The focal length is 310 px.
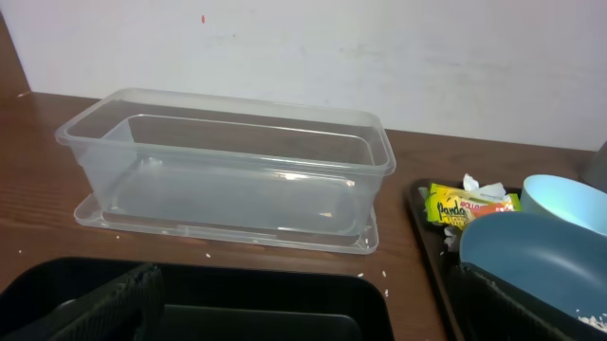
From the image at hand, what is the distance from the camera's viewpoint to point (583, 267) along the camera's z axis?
310 millimetres

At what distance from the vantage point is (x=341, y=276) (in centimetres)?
23.9

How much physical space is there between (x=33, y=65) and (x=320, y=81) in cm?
53.7

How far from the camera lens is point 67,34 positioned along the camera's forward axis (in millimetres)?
540

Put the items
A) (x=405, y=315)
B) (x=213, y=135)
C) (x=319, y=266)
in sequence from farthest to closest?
(x=213, y=135) → (x=319, y=266) → (x=405, y=315)

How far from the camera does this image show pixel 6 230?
0.308 m

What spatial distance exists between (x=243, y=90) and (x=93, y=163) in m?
0.336

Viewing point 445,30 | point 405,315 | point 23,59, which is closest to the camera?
point 405,315

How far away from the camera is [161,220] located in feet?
1.105

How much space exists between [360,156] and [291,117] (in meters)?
0.098

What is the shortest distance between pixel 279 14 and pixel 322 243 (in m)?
0.392

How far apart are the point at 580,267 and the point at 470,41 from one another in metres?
0.391

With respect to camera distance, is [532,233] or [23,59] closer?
[532,233]

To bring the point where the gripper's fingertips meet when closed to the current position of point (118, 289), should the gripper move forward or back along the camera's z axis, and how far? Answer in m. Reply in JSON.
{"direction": "back", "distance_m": 0.022}

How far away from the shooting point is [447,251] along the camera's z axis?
0.335 m

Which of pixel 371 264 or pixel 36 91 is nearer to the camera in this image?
pixel 371 264

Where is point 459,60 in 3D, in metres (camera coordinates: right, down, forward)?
(0.275, -0.199, 0.546)

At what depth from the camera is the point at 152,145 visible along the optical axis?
0.912ft

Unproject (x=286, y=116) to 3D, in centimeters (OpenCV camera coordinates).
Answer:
(-2.2, -6.8, 37.8)

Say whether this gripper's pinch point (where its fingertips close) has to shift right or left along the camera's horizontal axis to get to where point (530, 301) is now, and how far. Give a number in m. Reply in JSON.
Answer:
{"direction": "right", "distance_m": 0.050}

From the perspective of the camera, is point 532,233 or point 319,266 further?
point 532,233

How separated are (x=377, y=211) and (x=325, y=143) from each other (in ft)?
0.359

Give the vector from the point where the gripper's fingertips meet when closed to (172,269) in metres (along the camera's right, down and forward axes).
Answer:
(-0.103, 0.043, 0.143)

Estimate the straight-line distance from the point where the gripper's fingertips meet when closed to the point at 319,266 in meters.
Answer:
0.223

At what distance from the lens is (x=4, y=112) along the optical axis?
52.2cm

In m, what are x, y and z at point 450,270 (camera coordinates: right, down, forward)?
(0.149, 0.101, 0.313)

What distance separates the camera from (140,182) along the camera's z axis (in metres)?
0.308
